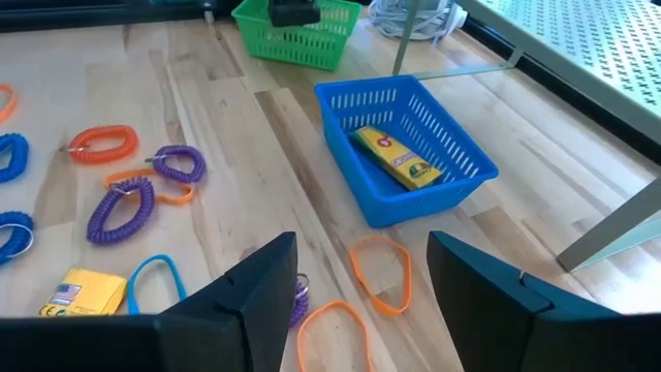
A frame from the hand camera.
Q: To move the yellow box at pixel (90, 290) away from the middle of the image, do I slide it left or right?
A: left
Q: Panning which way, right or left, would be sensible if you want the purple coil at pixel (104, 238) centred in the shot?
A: left
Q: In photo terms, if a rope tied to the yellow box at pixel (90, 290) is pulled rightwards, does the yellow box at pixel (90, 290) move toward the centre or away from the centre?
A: toward the centre
